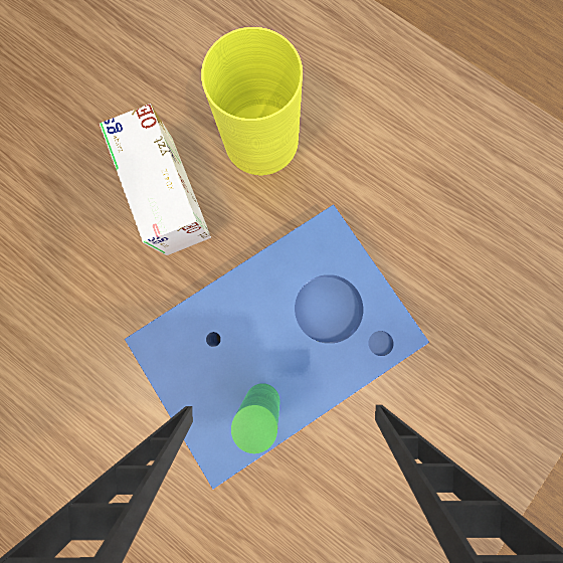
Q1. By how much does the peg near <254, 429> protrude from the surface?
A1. Approx. 0.065m.

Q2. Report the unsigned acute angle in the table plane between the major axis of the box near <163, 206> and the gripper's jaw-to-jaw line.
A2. Approx. 68 degrees.

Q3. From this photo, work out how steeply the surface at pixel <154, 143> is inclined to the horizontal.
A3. Approx. 0 degrees.

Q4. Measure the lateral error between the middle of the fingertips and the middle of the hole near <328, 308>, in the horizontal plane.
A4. Approx. 0.062m.

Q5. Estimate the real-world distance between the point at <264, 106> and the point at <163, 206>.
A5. Approx. 0.143m.

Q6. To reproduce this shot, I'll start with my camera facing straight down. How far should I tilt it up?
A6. Approx. 6 degrees.

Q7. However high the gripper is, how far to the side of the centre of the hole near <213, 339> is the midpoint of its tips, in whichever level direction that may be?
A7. Approx. 0.062m.

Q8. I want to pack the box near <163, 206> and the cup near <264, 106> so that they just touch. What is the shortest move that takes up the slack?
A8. Approx. 0.042m.

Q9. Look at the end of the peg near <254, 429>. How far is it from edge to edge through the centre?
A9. Approx. 0.026m.

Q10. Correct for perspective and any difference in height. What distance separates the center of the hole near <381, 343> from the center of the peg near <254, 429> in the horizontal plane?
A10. Approx. 0.099m.

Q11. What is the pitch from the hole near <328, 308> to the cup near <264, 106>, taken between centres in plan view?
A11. Approx. 0.168m.

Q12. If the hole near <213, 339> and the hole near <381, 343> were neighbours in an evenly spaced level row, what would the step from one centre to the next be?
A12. Approx. 0.127m.

